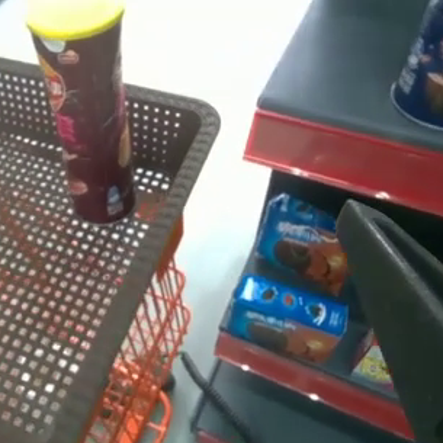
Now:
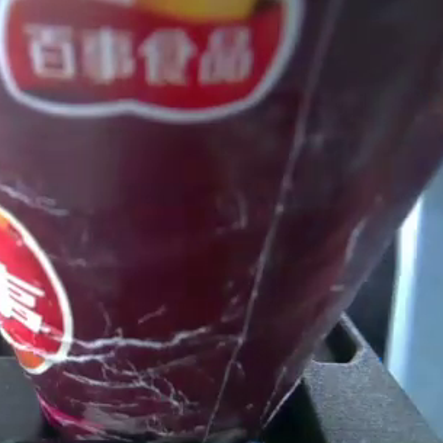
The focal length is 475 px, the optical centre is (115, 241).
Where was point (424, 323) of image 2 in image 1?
[297, 53]
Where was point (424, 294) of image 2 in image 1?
[302, 41]
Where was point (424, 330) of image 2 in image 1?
[296, 56]
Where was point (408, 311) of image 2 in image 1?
[290, 48]
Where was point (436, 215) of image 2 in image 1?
[322, 7]
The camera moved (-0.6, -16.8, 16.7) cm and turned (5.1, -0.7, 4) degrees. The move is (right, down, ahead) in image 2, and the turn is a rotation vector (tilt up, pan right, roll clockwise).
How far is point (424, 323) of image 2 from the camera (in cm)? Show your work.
Same point in image 1: (297, 53)
Lens distortion: small
Corrected for the turn = (297, 53) rotated by (-5.1, 0.7, -4) degrees = (286, 88)
Parallax in y = 88 - 323 = -235 px
Pixels from centre = 88 - 241 = -153 px
Depth = (focal length × move down - pixels from centre × move ahead) / parallax = (475 × (-16.8) - (-153) × 16.7) / (-235) = (-7980 - (-2555.1)) / (-235) = -5424.9 / (-235) = 23.1 cm
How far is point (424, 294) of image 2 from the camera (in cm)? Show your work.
Same point in image 1: (302, 41)
Lens distortion: small
Corrected for the turn = (302, 41) rotated by (-5.1, 0.7, -4) degrees = (290, 76)
Parallax in y = 76 - 294 = -218 px
Pixels from centre = 76 - 241 = -165 px
Depth = (focal length × move down - pixels from centre × move ahead) / parallax = (475 × (-16.8) - (-165) × 16.7) / (-218) = (-7980 - (-2755.5)) / (-218) = -5224.5 / (-218) = 24.0 cm
